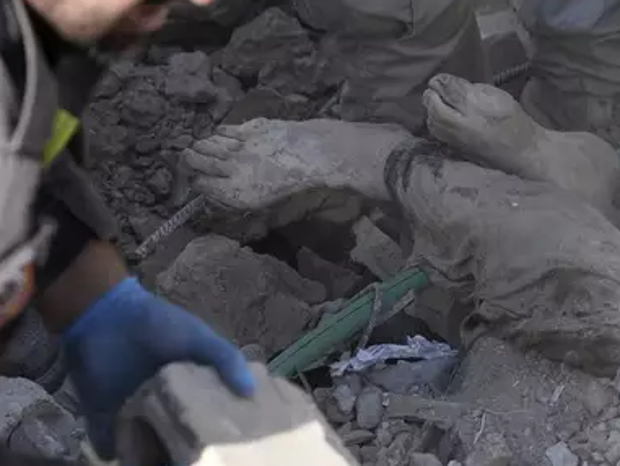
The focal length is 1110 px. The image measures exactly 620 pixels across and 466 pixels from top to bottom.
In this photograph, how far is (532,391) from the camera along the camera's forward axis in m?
2.83

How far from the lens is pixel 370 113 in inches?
153

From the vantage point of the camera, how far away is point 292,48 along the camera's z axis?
14.5 ft

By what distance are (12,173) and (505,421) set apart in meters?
1.59

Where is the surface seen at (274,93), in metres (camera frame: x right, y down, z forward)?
(-0.13, -0.53, 4.23)

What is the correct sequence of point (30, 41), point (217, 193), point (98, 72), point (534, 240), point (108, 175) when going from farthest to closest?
point (108, 175)
point (217, 193)
point (534, 240)
point (98, 72)
point (30, 41)

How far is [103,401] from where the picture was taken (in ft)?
7.39

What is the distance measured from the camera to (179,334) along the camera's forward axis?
7.12ft

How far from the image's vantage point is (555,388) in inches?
111

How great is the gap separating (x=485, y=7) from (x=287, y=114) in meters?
0.94

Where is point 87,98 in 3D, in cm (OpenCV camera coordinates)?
(-41, -24, 204)

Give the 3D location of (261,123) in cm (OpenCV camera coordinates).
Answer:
(-16, -36, 363)

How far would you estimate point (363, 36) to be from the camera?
150 inches

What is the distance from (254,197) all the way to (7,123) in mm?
1928

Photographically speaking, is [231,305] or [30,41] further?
[231,305]

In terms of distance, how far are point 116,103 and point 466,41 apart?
139cm

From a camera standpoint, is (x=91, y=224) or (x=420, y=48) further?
(x=420, y=48)

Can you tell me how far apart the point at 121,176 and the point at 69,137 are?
2163mm

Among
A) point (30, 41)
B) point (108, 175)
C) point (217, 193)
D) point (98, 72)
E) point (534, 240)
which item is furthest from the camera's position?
point (108, 175)

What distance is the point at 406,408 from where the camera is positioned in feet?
9.43

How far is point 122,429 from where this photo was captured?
6.85ft

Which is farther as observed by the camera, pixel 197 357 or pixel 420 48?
pixel 420 48

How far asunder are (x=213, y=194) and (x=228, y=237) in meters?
0.20
